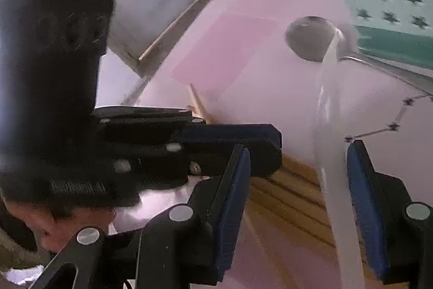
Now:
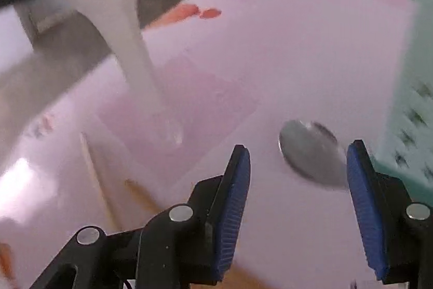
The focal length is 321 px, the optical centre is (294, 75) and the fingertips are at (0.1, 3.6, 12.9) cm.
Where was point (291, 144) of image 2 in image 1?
[296, 40]
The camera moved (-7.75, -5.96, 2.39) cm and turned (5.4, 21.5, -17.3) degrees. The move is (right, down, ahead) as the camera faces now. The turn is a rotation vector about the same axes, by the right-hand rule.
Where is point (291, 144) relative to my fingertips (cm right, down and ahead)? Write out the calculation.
Same point in image 1: (296, 40)
Lens distortion: small
Without the rotation = (296, 40) rotated by (-5.4, -21.5, 17.3) degrees = (179, 52)
Parallax in x = 179 - 291 = -112 px
Pixels from centre = 179 - 294 = -115 px
Depth = (focal length * move right - pixels from centre * move ahead) / parallax = (321 * (-7.75) - (-115) * 2.39) / (-112) = (-2487.75 - (-274.85)) / (-112) = -2212.9 / (-112) = 19.8 cm
Right of the camera = (x - centre x) * depth / focal length = (291 - 294) * 19.8 / 321 = -0.2 cm
Down from the camera = (y - centre y) * depth / focal length = (144 - 75) * 19.8 / 321 = 4.3 cm
Offset = (right, down, depth) - fingertips = (-0.2, 4.3, 19.8) - (0.1, 3.6, 12.9) = (-0.3, 0.7, 6.9) cm
Would the fingertips close on that exact spot? no
